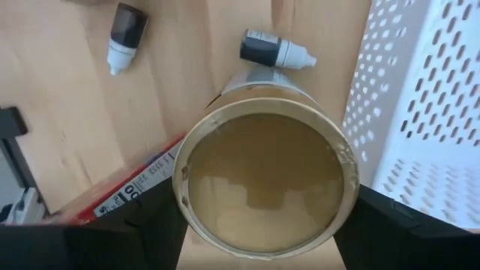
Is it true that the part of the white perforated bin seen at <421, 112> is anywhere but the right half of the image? No
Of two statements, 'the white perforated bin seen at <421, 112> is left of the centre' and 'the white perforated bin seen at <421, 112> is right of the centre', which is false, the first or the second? The first
